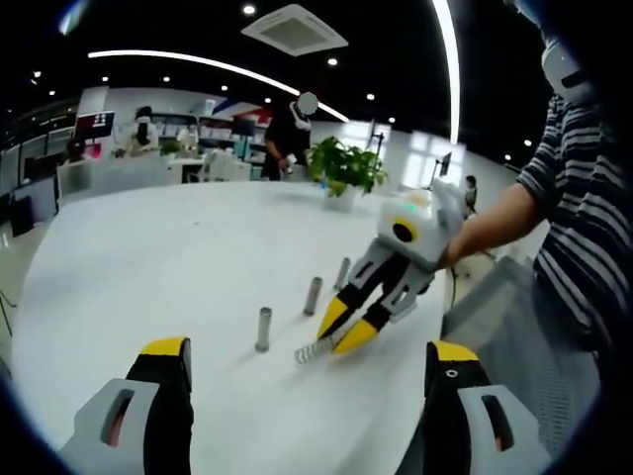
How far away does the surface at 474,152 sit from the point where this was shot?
around 127.1in
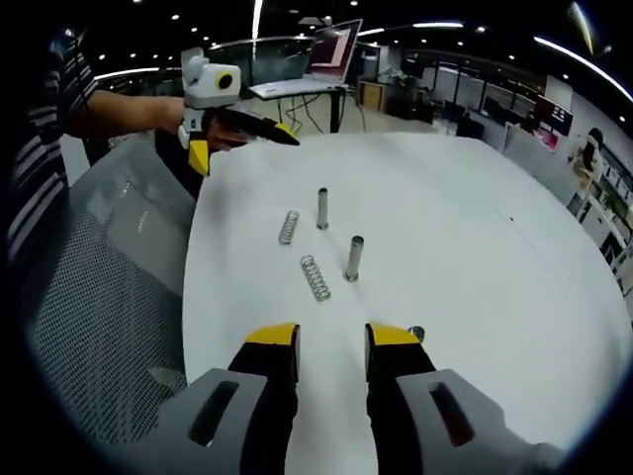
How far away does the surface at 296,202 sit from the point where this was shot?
around 12.9in
